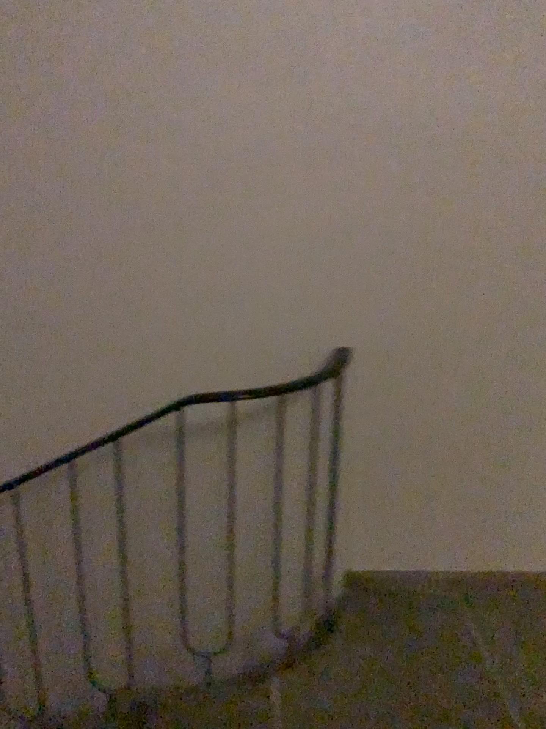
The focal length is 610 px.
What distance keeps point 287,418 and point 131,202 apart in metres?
0.85

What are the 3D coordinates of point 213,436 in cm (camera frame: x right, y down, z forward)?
(-20, 27, 206)

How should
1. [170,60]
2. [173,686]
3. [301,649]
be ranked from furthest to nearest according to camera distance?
[301,649]
[173,686]
[170,60]

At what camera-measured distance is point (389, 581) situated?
2.21 metres

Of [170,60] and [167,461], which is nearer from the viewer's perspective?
[170,60]

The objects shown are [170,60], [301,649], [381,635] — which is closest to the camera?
[170,60]

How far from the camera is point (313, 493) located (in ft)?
7.00

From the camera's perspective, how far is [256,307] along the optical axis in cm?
193

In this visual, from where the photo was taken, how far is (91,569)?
86.5 inches

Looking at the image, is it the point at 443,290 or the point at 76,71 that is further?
the point at 443,290

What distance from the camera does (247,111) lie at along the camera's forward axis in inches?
69.0

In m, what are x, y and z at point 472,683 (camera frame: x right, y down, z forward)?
(0.59, 0.97, 1.80)

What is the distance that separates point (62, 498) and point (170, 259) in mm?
930

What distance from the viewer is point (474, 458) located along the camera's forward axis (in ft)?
6.90

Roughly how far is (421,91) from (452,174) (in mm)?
253

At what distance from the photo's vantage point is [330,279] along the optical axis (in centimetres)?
190

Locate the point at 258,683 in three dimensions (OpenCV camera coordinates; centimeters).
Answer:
(-4, 98, 182)

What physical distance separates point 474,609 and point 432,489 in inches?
16.8

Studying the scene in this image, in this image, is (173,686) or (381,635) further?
(381,635)

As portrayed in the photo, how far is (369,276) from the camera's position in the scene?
74.9 inches

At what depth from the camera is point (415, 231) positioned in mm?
1862

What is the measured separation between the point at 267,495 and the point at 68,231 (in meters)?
1.10

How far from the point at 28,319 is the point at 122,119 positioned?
680mm
